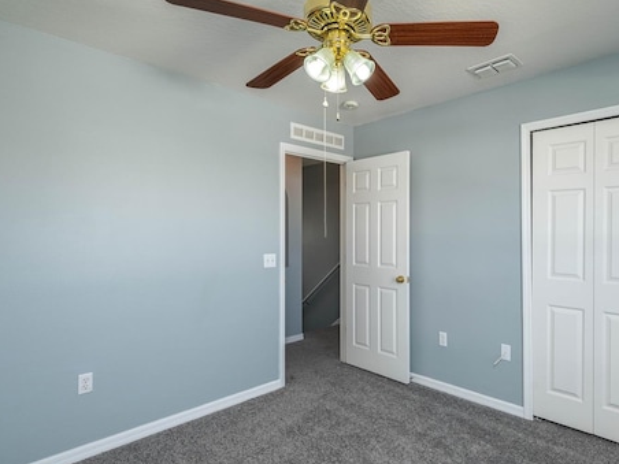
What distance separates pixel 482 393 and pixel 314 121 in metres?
2.75

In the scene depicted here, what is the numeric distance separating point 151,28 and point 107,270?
4.67 feet

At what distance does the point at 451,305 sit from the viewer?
2.89 m

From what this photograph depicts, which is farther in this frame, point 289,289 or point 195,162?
point 289,289

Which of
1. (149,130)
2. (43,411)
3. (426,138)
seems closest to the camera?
(43,411)

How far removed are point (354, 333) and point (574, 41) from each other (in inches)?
113

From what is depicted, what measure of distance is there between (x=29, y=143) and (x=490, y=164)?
2936 millimetres

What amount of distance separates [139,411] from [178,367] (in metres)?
0.34

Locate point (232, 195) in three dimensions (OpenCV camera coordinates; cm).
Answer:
(-57, -28, 297)

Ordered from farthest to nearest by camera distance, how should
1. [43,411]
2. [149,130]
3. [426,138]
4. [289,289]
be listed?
[289,289], [426,138], [149,130], [43,411]

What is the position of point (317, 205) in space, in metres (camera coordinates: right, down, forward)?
(0.17, -0.41, 6.01)

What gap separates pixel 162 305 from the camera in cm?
263

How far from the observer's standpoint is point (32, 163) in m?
2.26

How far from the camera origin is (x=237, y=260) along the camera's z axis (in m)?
2.98

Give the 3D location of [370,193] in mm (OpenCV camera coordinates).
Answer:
(600, -357, 3421)

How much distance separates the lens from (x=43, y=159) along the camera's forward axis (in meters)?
2.29

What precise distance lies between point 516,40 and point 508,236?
50.7 inches

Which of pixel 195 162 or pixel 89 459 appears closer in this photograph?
pixel 89 459

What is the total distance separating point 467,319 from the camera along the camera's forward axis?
277 centimetres

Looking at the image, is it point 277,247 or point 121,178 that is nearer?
point 121,178

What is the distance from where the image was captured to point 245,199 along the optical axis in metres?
3.04

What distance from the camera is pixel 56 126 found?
233 centimetres

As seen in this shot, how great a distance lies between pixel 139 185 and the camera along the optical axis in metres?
2.57
